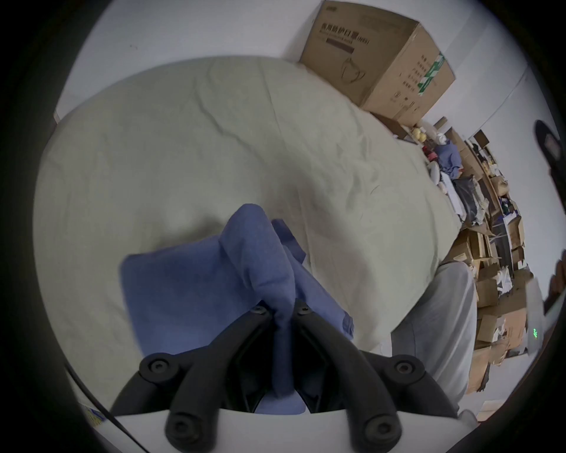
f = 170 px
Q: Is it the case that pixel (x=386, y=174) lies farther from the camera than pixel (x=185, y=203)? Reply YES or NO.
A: YES
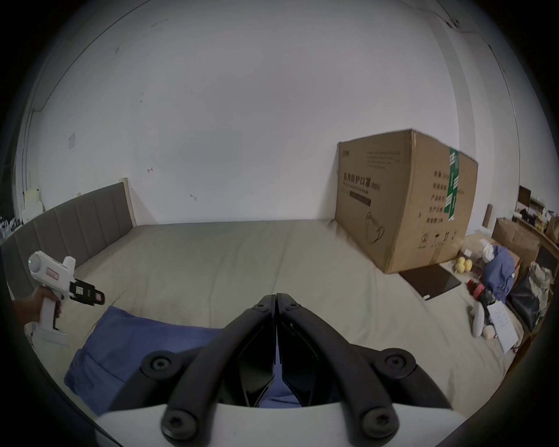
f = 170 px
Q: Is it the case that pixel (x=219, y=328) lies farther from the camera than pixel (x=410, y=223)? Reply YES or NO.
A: NO
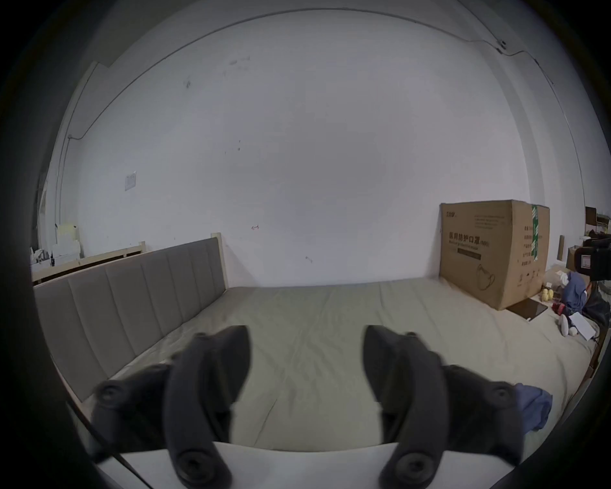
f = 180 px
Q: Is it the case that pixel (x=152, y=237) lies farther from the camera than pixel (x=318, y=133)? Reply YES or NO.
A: YES
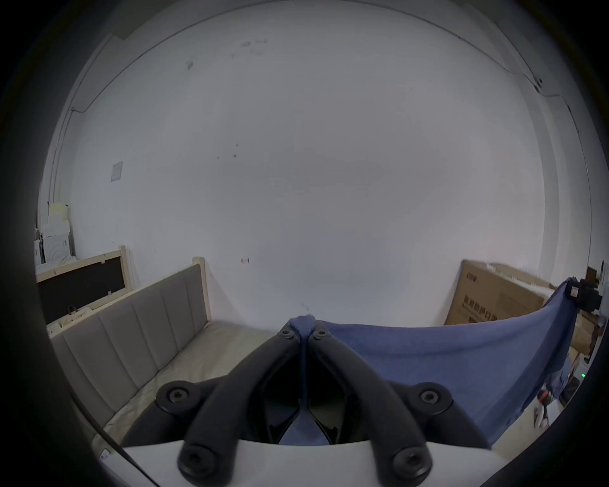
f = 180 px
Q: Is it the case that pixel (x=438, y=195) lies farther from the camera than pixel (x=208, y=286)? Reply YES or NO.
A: NO
